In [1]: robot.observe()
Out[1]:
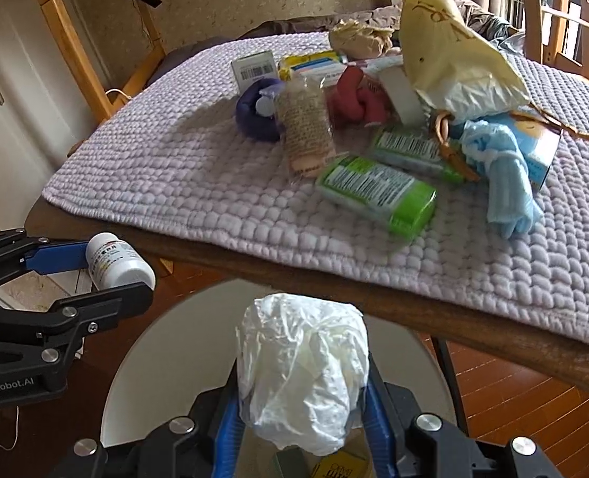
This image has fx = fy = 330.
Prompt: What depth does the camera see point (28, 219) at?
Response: 297 mm

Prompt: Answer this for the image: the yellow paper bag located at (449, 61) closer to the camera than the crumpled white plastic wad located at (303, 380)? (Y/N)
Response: N

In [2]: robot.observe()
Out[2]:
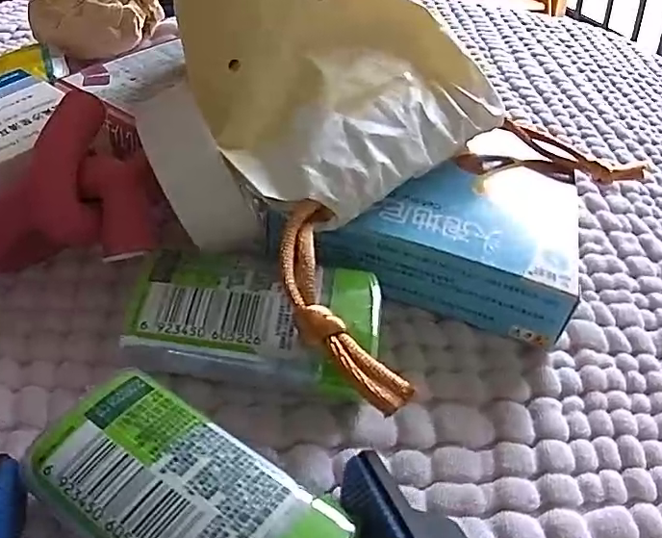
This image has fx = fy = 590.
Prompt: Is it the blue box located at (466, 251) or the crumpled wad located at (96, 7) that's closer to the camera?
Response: The blue box

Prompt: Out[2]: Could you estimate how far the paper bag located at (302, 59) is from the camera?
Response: 156 mm

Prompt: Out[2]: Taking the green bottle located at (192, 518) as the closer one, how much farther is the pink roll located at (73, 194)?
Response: 50 mm

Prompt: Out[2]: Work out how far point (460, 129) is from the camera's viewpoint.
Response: 181 mm

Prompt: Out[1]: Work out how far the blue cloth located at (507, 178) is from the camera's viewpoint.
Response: 146 mm

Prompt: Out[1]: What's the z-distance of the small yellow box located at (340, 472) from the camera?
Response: 349 mm

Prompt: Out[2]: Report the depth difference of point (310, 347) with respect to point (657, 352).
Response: -35 mm

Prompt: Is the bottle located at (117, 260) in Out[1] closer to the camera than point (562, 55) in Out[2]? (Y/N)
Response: Y

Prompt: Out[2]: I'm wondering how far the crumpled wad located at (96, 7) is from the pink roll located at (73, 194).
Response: 154 mm

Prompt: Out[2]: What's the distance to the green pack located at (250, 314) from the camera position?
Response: 143 mm

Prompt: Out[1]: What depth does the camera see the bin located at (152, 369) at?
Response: 265 mm

